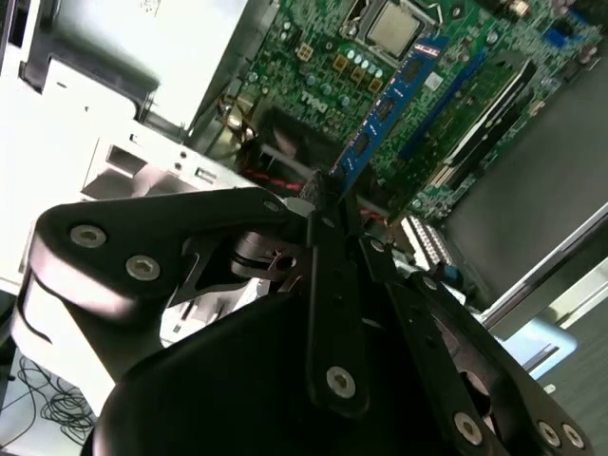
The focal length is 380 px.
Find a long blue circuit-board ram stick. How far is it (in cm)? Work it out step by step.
Position in the image: (408, 80)
Edges: (341, 179), (436, 36)
Size in the image = √((436 - 341)² + (179 - 36)²) = 172 px
Actual size ≈ 6.4 cm
Depth = focal length · actual size / size in the image = 380 · 6.4 / 172 = 14.1 cm
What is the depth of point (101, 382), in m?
0.067
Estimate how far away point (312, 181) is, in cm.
15.7
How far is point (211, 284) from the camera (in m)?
0.104
